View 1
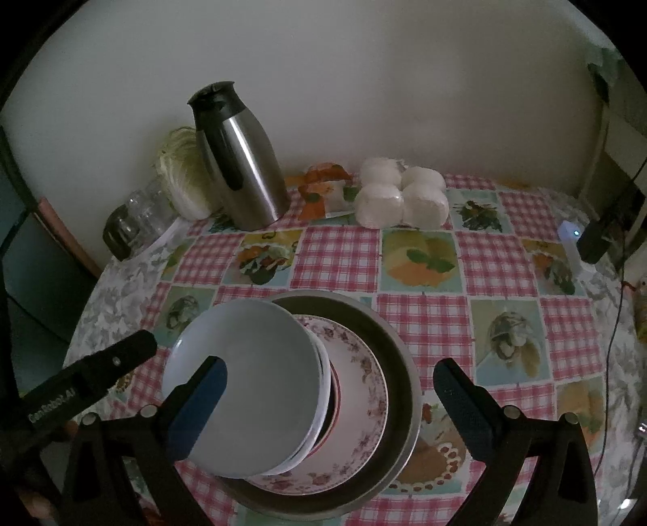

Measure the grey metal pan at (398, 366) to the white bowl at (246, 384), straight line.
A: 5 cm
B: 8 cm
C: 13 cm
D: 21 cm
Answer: C
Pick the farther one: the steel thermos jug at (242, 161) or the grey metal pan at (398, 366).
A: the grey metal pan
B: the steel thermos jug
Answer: B
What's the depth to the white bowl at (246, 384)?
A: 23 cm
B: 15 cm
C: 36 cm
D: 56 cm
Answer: B
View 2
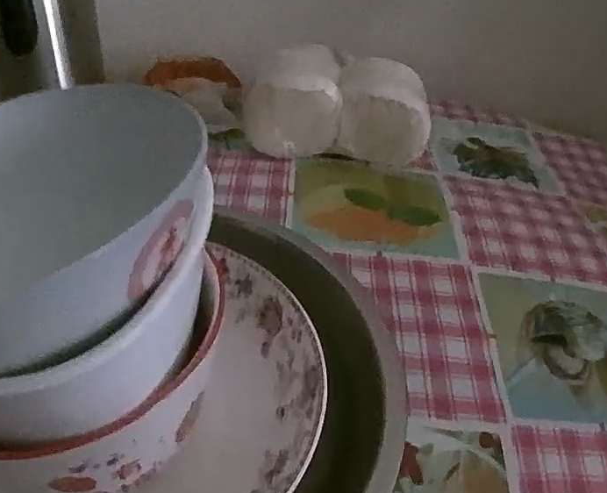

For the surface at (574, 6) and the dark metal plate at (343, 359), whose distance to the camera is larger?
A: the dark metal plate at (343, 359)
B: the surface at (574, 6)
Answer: B
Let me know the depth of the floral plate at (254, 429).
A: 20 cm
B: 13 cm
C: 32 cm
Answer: A
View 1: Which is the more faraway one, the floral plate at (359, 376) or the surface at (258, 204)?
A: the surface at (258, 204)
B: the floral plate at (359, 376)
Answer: A
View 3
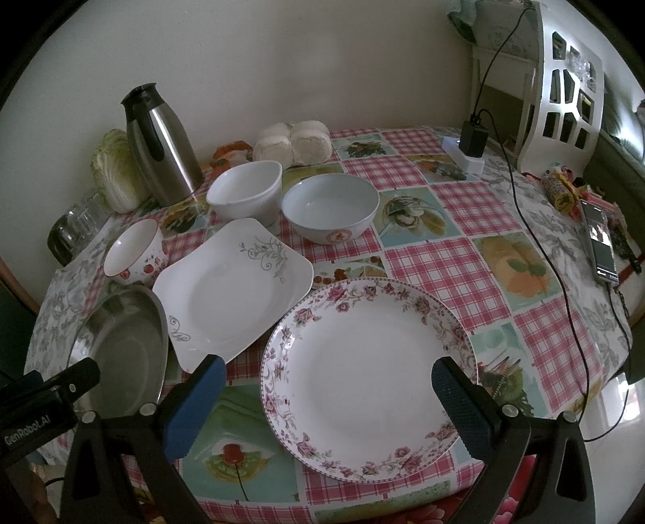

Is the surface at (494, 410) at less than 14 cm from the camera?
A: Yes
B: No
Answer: A
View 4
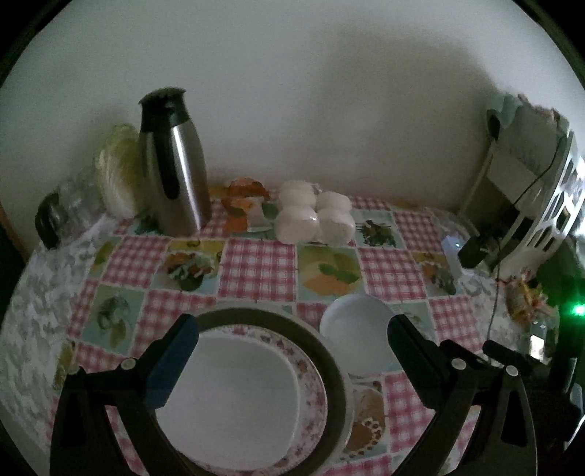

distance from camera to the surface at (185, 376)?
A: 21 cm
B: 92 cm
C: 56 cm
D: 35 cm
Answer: A
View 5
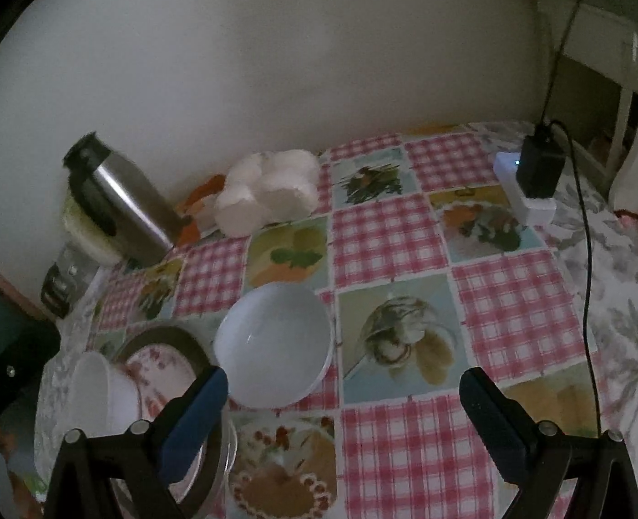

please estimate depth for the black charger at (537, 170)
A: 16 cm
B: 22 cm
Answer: B
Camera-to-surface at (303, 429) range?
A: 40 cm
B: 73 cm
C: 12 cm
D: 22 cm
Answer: D
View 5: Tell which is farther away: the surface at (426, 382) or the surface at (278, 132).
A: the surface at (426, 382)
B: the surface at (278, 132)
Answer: B
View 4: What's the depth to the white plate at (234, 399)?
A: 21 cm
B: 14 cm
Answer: A
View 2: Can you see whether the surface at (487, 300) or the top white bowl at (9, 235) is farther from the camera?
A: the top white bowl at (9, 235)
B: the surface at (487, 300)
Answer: B
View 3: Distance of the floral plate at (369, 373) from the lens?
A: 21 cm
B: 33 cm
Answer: A
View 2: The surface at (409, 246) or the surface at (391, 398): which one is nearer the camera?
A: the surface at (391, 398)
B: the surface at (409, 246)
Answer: A
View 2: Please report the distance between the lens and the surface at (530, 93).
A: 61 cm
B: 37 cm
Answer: A
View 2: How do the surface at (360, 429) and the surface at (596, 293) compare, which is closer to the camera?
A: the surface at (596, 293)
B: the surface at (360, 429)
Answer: B
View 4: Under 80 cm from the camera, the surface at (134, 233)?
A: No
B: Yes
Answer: B
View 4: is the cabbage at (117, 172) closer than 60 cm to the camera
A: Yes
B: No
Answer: A
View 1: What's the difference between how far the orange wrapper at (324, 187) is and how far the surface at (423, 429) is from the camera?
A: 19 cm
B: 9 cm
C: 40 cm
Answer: A
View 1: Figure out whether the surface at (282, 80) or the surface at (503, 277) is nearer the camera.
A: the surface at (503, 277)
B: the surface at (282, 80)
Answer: A
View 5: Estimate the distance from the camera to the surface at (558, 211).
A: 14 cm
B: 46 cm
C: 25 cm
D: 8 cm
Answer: C
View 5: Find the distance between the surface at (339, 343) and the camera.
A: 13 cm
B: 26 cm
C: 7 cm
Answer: B
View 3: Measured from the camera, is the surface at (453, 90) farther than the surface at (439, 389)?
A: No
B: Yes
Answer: B
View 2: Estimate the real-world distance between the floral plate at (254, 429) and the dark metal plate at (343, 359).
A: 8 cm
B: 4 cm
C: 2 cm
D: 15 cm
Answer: B
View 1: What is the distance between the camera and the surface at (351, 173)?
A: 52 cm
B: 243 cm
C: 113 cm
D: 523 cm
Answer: A
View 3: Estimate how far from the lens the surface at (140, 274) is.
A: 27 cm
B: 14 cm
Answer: A
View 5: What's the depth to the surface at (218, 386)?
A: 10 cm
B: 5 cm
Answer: A
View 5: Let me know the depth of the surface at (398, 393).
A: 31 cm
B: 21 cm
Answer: B
